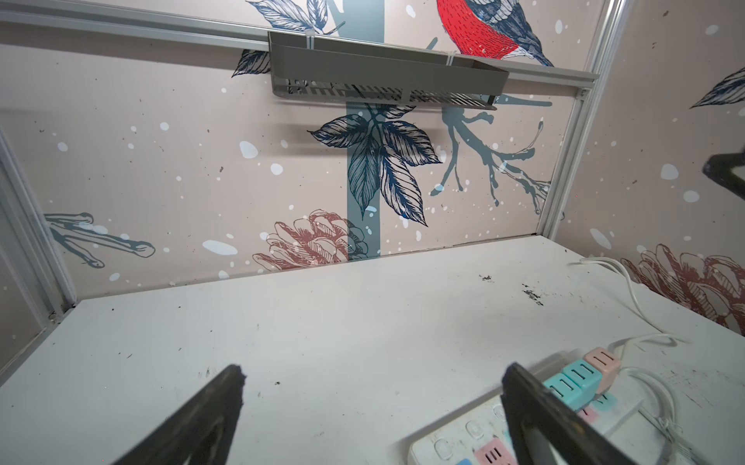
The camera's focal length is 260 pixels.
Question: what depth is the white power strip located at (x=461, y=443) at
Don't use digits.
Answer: two hundred sixty-six millimetres

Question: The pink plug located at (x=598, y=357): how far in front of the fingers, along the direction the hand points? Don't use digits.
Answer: one hundred forty-nine millimetres

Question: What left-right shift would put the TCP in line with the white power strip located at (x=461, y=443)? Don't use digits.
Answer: right: ninety-four millimetres

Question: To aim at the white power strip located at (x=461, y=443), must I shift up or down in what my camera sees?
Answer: down

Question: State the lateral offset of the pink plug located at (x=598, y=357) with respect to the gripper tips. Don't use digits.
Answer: right: two hundred seventy-five millimetres

